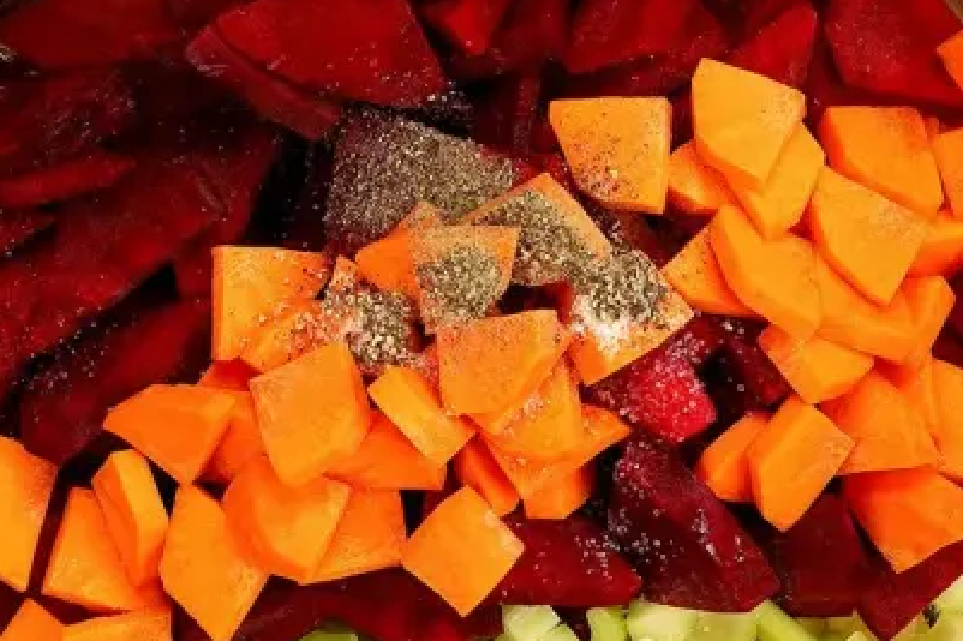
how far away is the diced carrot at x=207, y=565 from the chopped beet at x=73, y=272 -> ~2.2 inches
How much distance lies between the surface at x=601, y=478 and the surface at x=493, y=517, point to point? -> Around 0.9 inches.
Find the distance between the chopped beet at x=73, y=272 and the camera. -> About 17.0 inches from the camera.
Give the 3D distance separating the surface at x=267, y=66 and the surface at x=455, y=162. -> Roughly 1.4 inches.
